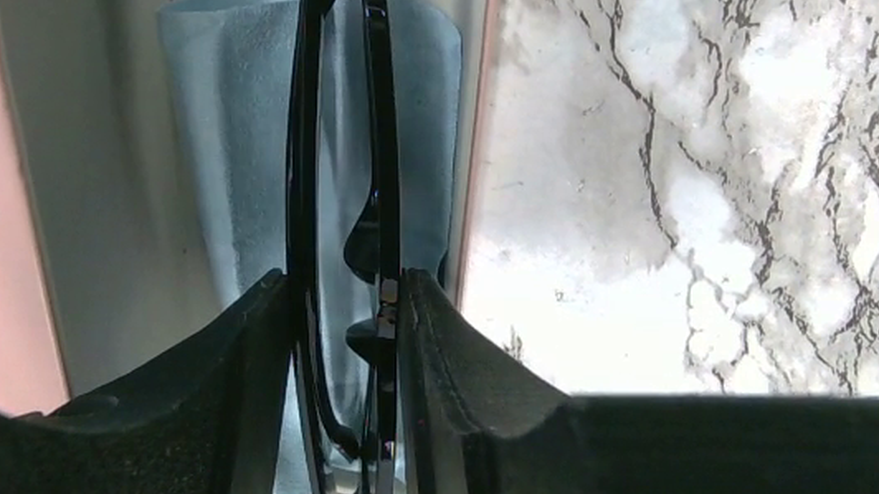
Distance from the claw tips to the light blue cloth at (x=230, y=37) is estimated at 6.0cm.
